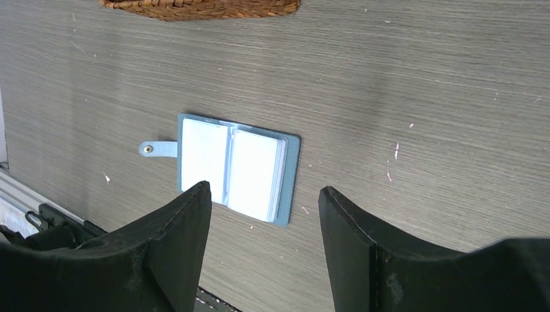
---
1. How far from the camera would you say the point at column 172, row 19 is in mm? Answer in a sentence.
The camera is separated from the point at column 172, row 19 by 346 millimeters.
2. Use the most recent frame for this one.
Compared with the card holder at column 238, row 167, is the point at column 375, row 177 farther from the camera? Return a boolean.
false
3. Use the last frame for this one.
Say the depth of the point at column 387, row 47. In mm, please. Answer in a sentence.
The range from the camera to the point at column 387, row 47 is 262 millimeters.
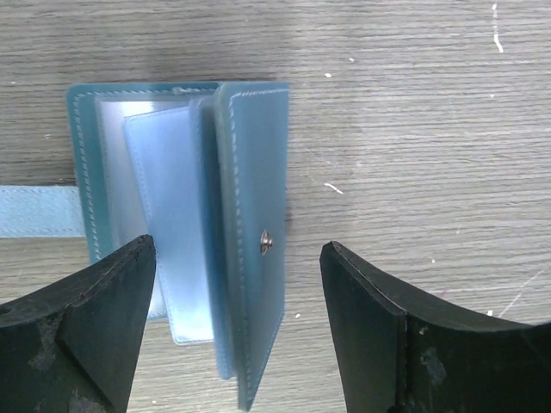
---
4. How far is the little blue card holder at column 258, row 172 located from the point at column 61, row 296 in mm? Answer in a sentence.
The little blue card holder at column 258, row 172 and the point at column 61, row 296 are 74 millimeters apart.
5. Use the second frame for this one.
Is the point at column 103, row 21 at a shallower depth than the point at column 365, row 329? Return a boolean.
false
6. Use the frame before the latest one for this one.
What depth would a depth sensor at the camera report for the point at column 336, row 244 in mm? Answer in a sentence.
The z-distance from the camera to the point at column 336, row 244 is 108 millimeters.
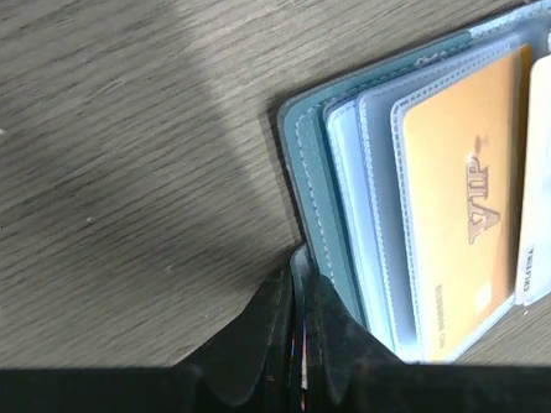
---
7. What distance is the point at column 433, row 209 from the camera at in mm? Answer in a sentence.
The point at column 433, row 209 has a depth from the camera of 148 millimeters.
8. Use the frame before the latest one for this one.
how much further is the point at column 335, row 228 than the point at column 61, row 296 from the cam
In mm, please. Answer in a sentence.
The extra depth of the point at column 335, row 228 over the point at column 61, row 296 is 102 millimeters.
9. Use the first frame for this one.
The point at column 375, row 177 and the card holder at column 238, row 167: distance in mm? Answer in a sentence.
The direct distance between the point at column 375, row 177 and the card holder at column 238, row 167 works out to 148 millimeters.
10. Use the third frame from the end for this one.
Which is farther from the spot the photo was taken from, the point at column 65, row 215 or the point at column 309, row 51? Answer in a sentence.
Measured from the camera, the farther of the point at column 65, row 215 and the point at column 309, row 51 is the point at column 65, row 215.
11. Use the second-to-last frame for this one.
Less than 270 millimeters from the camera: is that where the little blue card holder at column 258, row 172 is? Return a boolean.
true
